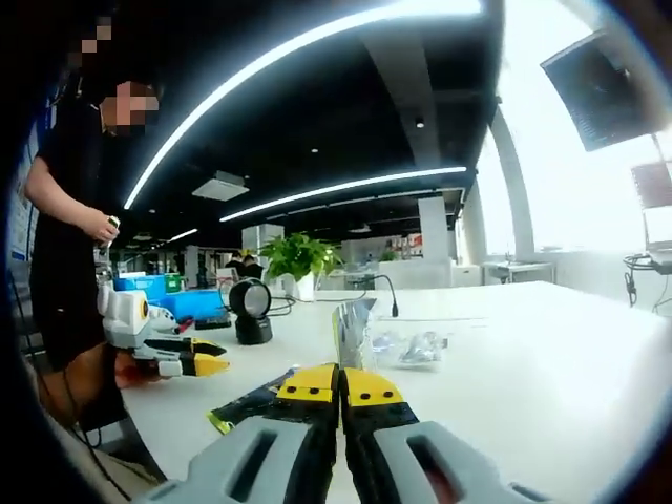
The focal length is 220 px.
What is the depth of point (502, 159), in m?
1.972
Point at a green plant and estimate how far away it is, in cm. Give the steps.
Position in the image: (297, 254)
Edge pixels: (296, 234), (304, 275)
Apparent size = √((304 - 296)² + (275 - 234)²) = 42 px
Physical size ≈ 18.9 cm
Distance = focal length · physical size / apparent size = 220 · 18.9 / 42 = 99.0 cm
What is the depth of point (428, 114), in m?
2.262
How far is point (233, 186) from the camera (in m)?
3.535
